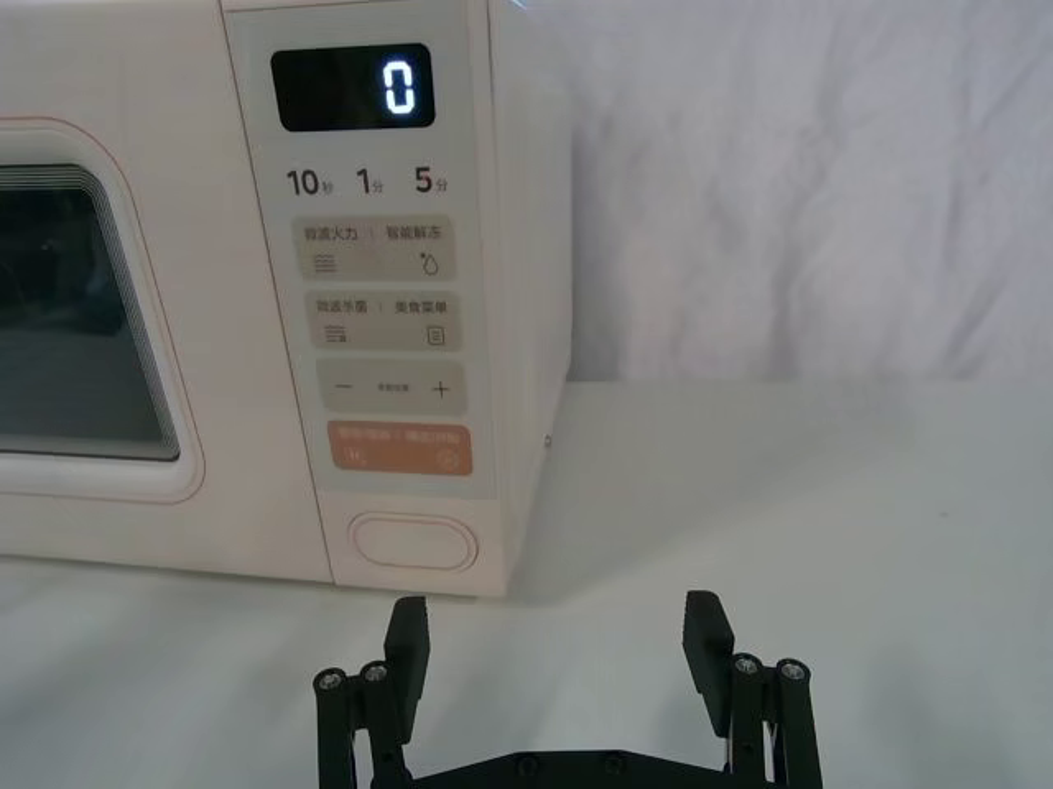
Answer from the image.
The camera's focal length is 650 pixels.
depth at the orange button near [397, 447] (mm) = 257
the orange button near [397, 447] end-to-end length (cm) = 5.8
